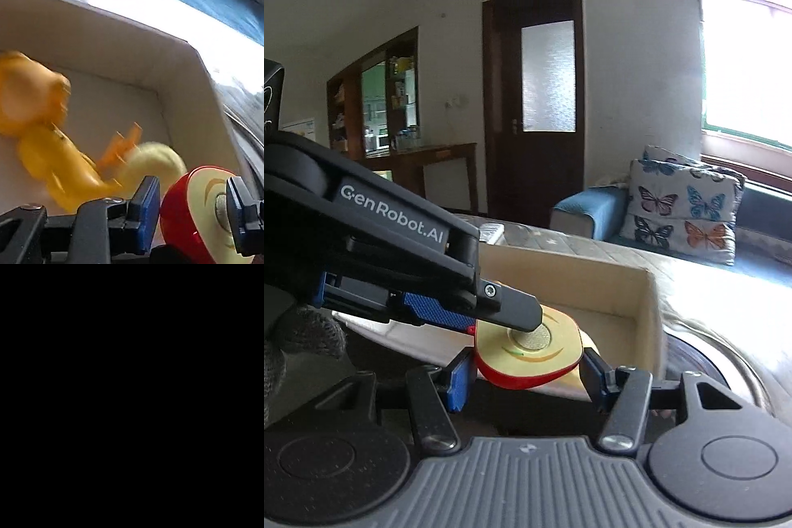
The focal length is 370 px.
Compute the depth of the yellow rubber dinosaur @ x=13, y=110 in camera coordinates. About 23.7 centimeters.
Give me the difference in range between point x=50, y=105 and point x=215, y=185, the first being farther. Depth difference is 9.5 centimeters.
If I'm looking through this camera, how far away is the white box @ x=181, y=65? I'd say 34.8 centimeters.
Depth reading at point x=143, y=141? It's about 33.1 centimeters away.
Guess how far point x=120, y=237 is from the lens. About 10.4 centimeters.
